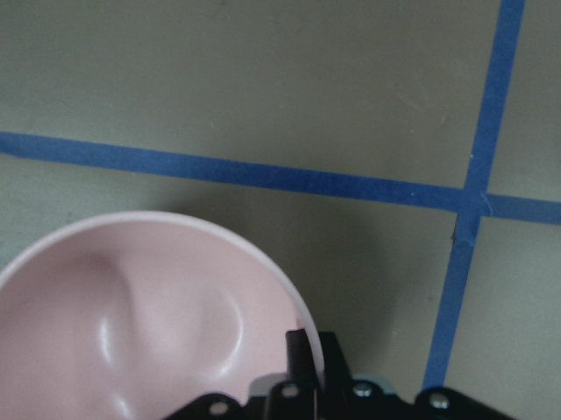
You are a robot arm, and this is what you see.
The picture puts the surface at (537, 373) at a depth of 0.188 metres.
The estimated depth of the surface at (370, 162) from the camera is 0.171 metres.
The range from the camera to the surface at (81, 232) is 0.140 metres.
Looking through the camera, the surface at (293, 119) is about 0.167 metres away.
The surface at (89, 237) lies at roughly 0.145 metres from the camera.
